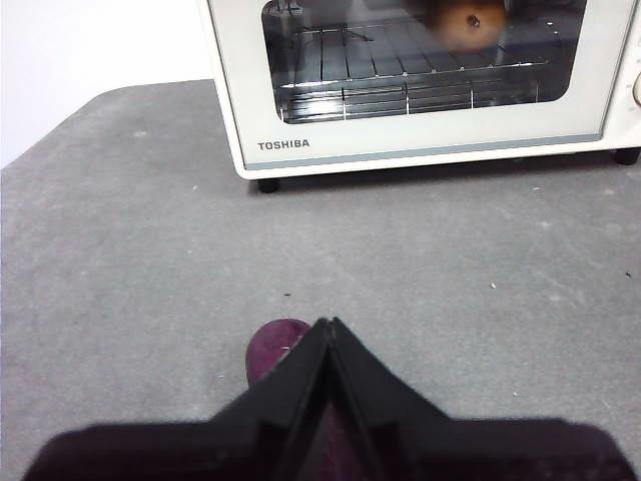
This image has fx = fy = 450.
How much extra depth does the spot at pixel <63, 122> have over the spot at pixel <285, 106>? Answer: about 11.0 inches
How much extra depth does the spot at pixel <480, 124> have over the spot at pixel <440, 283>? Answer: about 2.5 inches
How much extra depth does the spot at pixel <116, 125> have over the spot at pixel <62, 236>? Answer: about 8.2 inches
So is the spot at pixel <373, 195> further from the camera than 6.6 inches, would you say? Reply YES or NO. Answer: YES
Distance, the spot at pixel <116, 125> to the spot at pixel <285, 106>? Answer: about 13.8 inches
